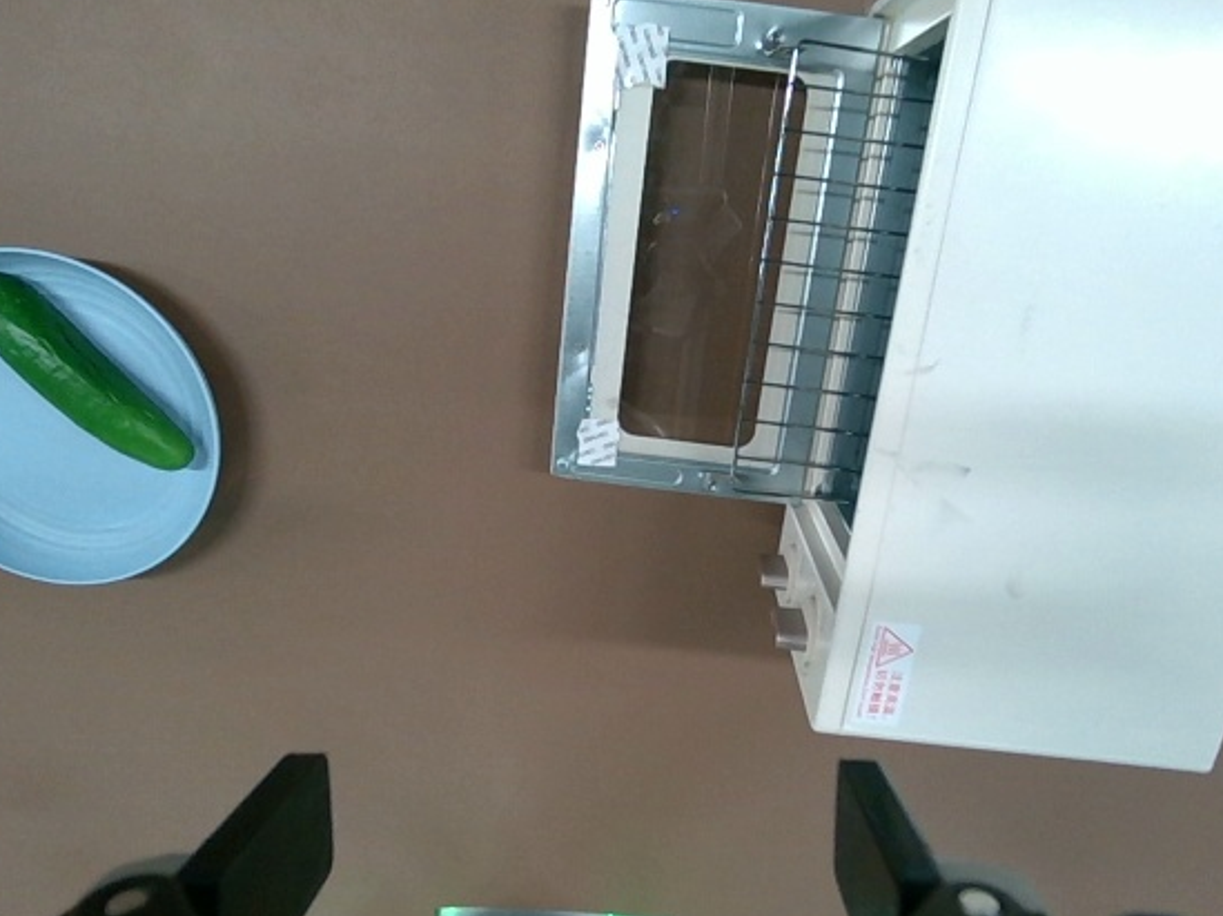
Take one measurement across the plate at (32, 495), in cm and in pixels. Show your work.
Physical size ≈ 22.0 cm
Edges: (75, 261), (75, 582)
Size in the image = 582 - 261 = 321 px
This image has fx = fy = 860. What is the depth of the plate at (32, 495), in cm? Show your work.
Depth = focal length * physical size / size in the image = 860 * 22.0 / 321 = 58.9 cm
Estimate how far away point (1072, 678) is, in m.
0.404
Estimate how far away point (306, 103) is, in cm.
51.8
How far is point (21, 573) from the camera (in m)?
0.583
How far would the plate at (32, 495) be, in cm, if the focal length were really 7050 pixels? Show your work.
Depth = focal length * physical size / size in the image = 7050 * 22.0 / 321 = 483.2 cm
